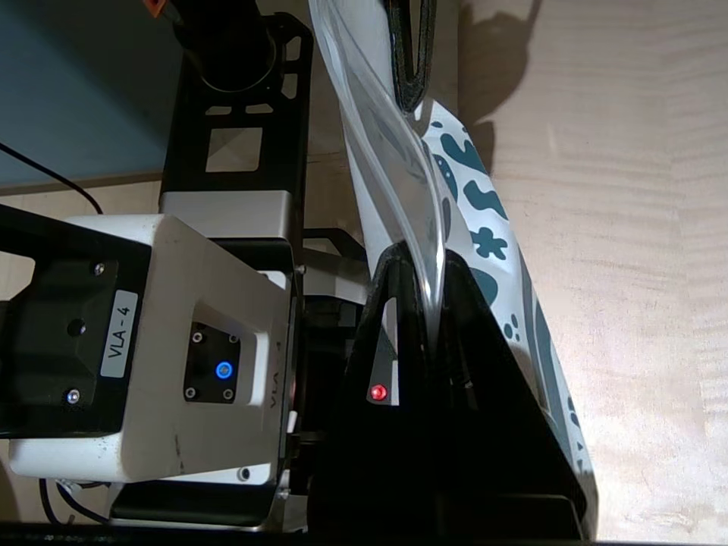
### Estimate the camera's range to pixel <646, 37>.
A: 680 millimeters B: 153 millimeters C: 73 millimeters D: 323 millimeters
D: 323 millimeters

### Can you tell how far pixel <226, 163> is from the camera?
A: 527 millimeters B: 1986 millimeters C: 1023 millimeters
A: 527 millimeters

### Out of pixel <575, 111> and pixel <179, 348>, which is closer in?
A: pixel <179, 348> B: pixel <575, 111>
A: pixel <179, 348>

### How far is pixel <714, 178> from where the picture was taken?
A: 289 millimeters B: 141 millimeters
A: 289 millimeters

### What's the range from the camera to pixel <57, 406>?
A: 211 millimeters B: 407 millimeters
A: 211 millimeters

